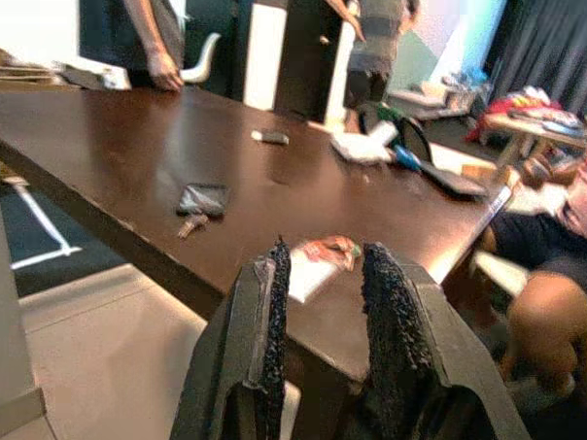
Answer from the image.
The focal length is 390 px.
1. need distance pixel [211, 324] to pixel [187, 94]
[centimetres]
121.5 cm
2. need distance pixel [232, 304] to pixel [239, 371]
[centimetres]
1.7 cm
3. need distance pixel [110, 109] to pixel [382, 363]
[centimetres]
98.3 cm
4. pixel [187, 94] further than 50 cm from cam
yes
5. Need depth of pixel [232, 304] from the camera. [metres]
0.082 m
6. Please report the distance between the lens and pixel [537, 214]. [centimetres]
106.5 cm
